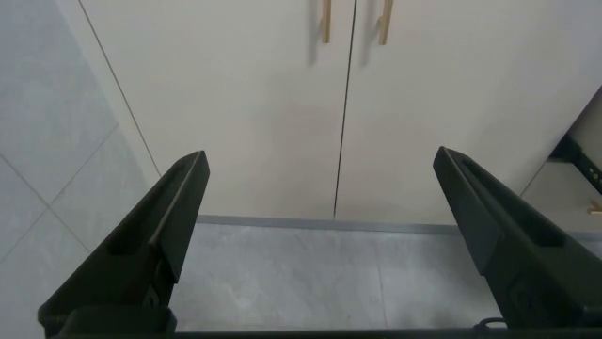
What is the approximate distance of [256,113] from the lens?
0.577m

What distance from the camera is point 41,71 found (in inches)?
17.16

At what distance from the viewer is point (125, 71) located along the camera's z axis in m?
0.532

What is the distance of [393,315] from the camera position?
699 millimetres

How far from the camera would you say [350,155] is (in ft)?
2.081

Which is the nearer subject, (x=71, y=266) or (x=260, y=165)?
(x=71, y=266)

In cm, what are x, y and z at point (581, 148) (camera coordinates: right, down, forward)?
(52.4, -4.5, 55.9)

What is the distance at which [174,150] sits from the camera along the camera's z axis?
2.147 ft

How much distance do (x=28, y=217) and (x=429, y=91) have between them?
645mm

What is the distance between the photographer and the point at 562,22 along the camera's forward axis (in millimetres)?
439

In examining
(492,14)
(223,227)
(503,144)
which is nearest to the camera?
(492,14)

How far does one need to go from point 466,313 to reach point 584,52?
567 millimetres

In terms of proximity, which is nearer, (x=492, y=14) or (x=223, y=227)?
(x=492, y=14)

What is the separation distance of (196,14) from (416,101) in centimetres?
38.9

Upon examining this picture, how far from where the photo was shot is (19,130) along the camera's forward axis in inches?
15.92

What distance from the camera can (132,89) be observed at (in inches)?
22.02

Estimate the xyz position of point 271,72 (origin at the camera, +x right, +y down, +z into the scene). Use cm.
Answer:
(-4.8, -16.9, 52.1)

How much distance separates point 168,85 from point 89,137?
164mm

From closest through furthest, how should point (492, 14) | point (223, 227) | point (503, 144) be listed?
point (492, 14) → point (503, 144) → point (223, 227)

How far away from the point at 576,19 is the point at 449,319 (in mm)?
617

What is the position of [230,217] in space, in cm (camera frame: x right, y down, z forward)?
(-18.5, 12.0, 83.0)

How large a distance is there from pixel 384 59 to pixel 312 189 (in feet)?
1.081

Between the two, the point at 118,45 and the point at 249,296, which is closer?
the point at 118,45
